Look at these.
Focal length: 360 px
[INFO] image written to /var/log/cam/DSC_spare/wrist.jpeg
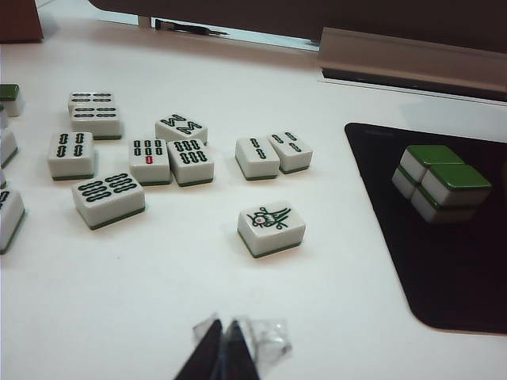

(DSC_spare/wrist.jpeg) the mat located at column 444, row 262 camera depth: 29 cm.
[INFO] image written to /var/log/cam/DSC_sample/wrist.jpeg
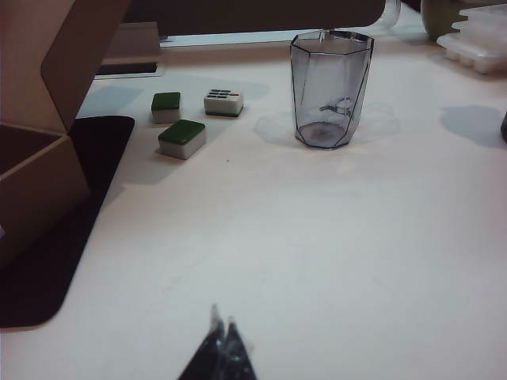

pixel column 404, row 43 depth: 67 cm.
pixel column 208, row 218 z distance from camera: 30 cm.
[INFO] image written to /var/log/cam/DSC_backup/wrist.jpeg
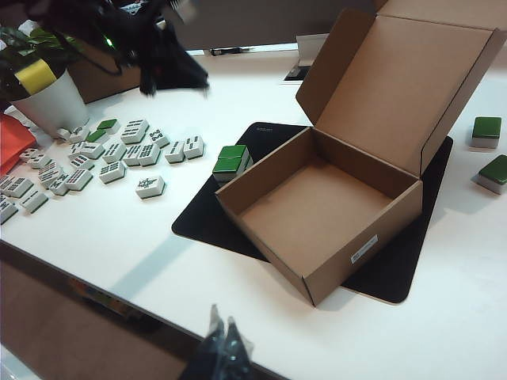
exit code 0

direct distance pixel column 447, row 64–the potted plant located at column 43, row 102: 85 cm.
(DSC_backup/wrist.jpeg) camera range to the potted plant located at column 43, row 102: 86 cm.
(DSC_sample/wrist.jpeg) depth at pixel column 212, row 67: 59 cm.
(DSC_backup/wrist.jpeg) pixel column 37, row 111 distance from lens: 87 cm.
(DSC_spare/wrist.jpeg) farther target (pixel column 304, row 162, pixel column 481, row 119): Pixel column 481, row 119.
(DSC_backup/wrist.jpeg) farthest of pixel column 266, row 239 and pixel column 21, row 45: Pixel column 21, row 45.
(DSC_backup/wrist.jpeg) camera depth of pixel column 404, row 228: 45 cm.
